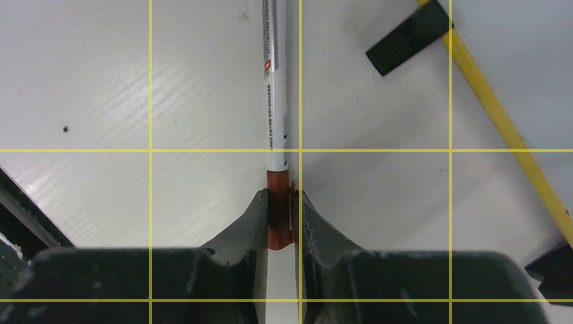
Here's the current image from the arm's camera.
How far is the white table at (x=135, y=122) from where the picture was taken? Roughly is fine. 14 centimetres, roughly.
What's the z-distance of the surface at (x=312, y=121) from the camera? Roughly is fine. About 15 centimetres from the camera.
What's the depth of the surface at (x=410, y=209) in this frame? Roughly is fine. The surface at (x=410, y=209) sits about 16 centimetres away.
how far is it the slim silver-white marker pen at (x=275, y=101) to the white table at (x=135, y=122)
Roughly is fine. Just about 7 centimetres.
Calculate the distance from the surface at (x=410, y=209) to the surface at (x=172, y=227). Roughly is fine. The distance is about 13 centimetres.
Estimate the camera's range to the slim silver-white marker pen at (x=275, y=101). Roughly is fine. Close to 13 centimetres.
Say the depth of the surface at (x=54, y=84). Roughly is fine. Approximately 14 centimetres.
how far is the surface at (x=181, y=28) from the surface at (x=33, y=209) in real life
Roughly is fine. About 12 centimetres, straight-line.
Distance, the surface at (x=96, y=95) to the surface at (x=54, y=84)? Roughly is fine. Around 2 centimetres, point to point.
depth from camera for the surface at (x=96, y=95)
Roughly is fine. It's about 14 centimetres away.
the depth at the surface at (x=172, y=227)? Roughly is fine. The surface at (x=172, y=227) sits about 15 centimetres away.
